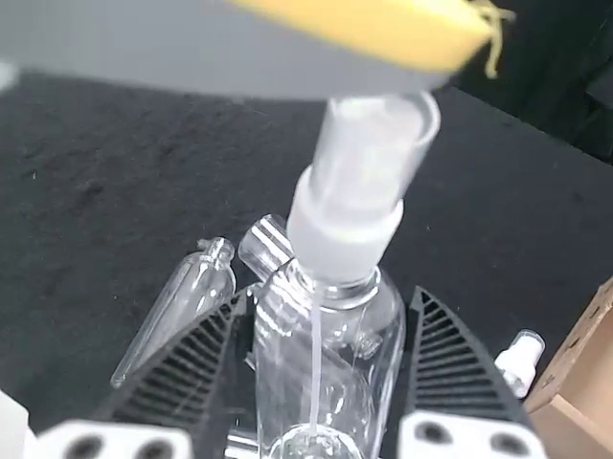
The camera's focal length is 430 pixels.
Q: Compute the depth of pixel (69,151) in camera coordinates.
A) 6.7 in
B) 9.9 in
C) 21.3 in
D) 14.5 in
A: D)
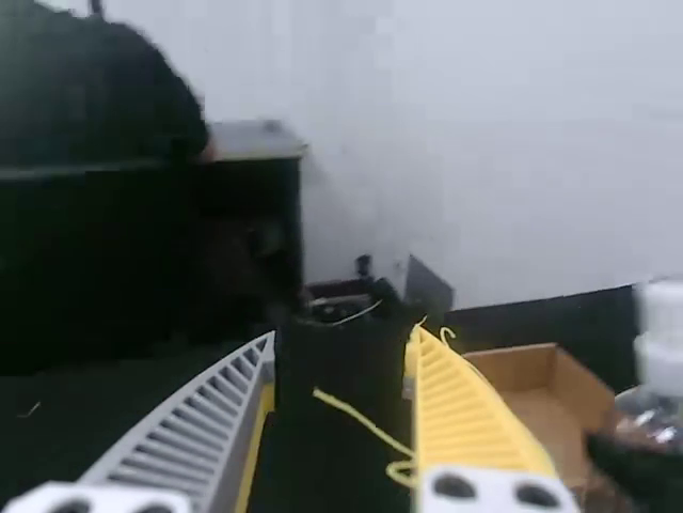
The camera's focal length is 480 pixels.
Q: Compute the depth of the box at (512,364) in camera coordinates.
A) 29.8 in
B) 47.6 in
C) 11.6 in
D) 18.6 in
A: D)
